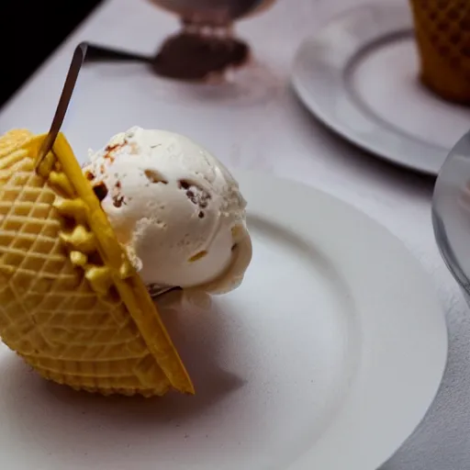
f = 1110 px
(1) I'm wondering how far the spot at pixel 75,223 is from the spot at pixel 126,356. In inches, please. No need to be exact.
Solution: 2 in
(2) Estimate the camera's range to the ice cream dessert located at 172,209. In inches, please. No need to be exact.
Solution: 15 in
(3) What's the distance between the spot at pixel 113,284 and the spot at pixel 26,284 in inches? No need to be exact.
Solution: 1 in
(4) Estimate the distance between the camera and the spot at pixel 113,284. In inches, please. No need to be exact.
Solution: 15 in
